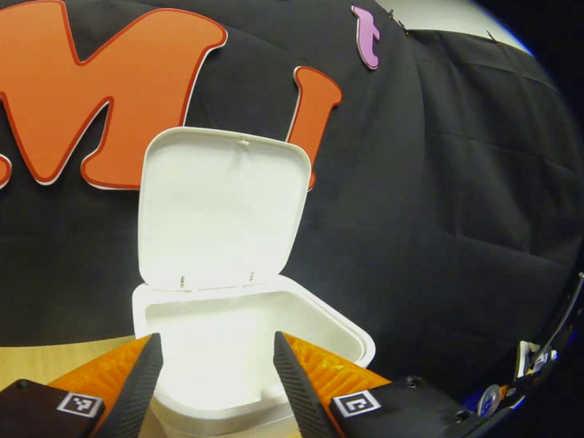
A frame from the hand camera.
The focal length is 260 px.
farther from camera: the surface at (117, 370) or the surface at (41, 131)? Answer in a sentence. Answer: I think the surface at (41, 131).
distance from camera to the surface at (85, 63)? In centimeters, please. Tell me briefly. Answer: 16.9 centimetres.
From where the camera stands, is the surface at (124, 190) or the surface at (312, 238) closer? Tell me briefly. Answer: The surface at (124, 190), I think.
